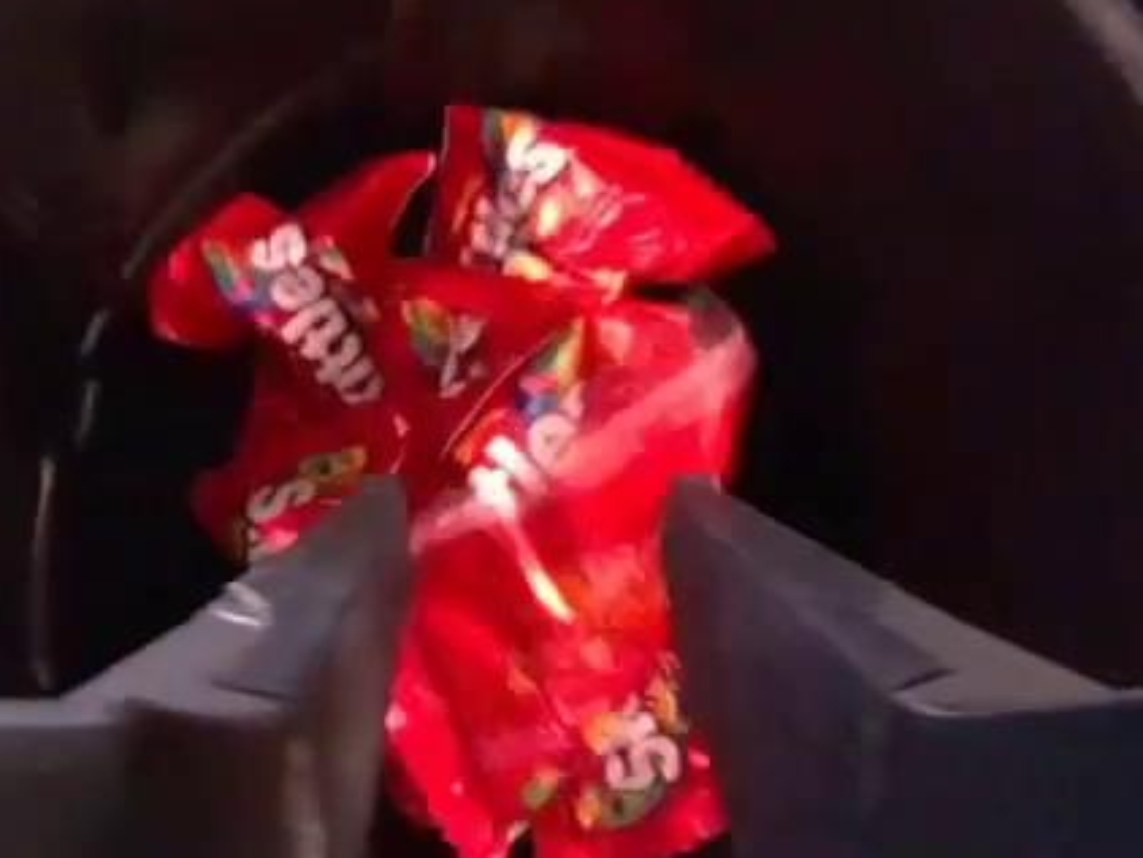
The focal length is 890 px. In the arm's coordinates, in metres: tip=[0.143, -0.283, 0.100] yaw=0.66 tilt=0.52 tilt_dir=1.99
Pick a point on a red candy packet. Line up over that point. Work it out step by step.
Red candy packet: at (570, 204)
Spot straight below the gripper: (514, 521)
Offset right in the image: about 0.012 m
Offset up in the image: about 0.054 m
Image right, in the arm's axes = (cos(yaw), sin(yaw)) = (cos(0.66), sin(0.66)) = (0.790, 0.613)
Image up, in the arm's axes = (-sin(yaw), cos(yaw)) = (-0.613, 0.790)
Move = offset right * image right + offset up * image up = 0.012 * (0.790, 0.613) + 0.054 * (-0.613, 0.790) = (-0.024, 0.050) m
Target = tip + move = (0.143, -0.283) + (-0.024, 0.050) = (0.119, -0.233) m
Length of the move = sqrt((-0.024)^2 + 0.050^2) = 0.055 m
Lined up before moving (within 0.02 m)? 0.055 >= 0.02, so no
